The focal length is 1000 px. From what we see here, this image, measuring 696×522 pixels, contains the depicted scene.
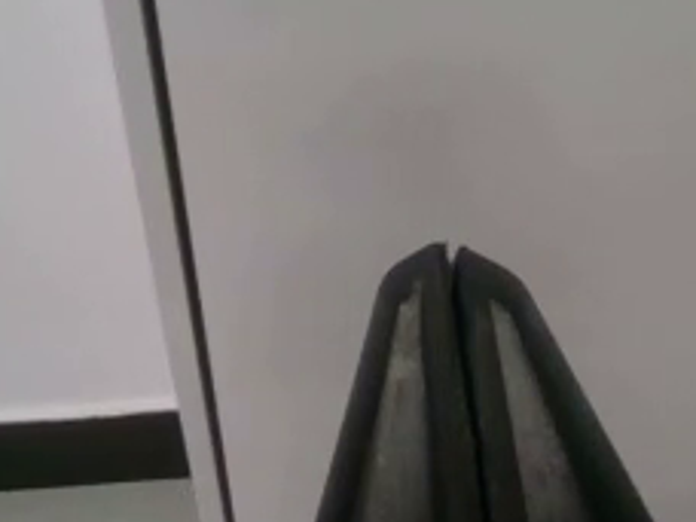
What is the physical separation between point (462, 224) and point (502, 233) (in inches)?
0.55

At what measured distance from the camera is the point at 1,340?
0.754 meters

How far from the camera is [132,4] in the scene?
258mm

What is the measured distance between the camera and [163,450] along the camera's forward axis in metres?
0.826

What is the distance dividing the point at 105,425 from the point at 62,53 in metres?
0.323

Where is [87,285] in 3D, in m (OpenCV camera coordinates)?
(-0.189, 0.019, 0.728)

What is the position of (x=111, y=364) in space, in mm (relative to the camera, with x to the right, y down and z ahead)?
(-184, 82, 780)

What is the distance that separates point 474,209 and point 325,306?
60 millimetres

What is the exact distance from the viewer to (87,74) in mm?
625

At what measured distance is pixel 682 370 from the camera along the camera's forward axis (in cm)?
38.1

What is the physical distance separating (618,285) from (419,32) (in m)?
0.124

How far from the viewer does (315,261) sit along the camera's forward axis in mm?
323

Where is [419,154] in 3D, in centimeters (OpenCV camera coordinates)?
(2.2, -3.2, 30.4)

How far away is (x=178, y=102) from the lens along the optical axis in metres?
0.281

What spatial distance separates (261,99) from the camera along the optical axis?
28.4 centimetres

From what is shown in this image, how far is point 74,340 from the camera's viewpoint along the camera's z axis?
76.0cm

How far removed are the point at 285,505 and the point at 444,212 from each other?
14.9cm
